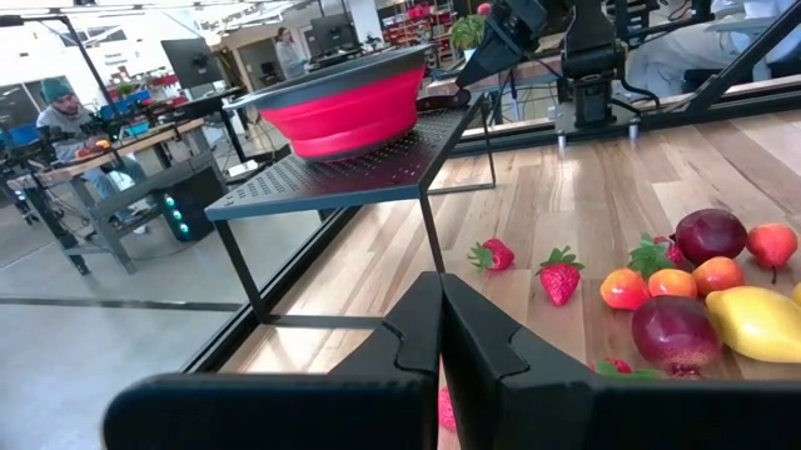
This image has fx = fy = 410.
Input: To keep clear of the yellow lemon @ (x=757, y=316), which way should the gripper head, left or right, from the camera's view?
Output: left
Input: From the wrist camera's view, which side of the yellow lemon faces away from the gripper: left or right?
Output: right
